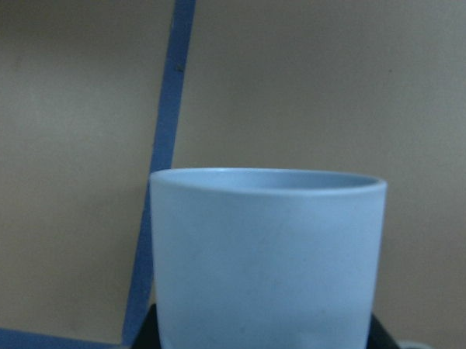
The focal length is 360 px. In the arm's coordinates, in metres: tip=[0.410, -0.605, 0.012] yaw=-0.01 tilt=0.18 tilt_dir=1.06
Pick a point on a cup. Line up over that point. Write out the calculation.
Cup: at (266, 253)
Going straight down, the gripper lands at: (255, 317)
Offset right in the image ≈ -0.005 m (as if seen from straight overhead; perspective puts the point's pixel right of the landing spot)
Offset up in the image ≈ 0.036 m
Image right, in the arm's axes = (cos(yaw), sin(yaw)) = (cos(-0.01), sin(-0.01)) = (1.000, -0.010)
Image up, in the arm's axes = (-sin(yaw), cos(yaw)) = (0.010, 1.000)
Move = offset right × image right + offset up × image up = -0.005 × (1.000, -0.010) + 0.036 × (0.010, 1.000) = (-0.005, 0.036) m
New position = tip + move = (0.410, -0.605) + (-0.005, 0.036) = (0.405, -0.569) m
Length of the move = √((-0.005)² + 0.036²) = 0.036 m
Lined up before moving (within 0.02 m)? 0.036 ≥ 0.02, so no
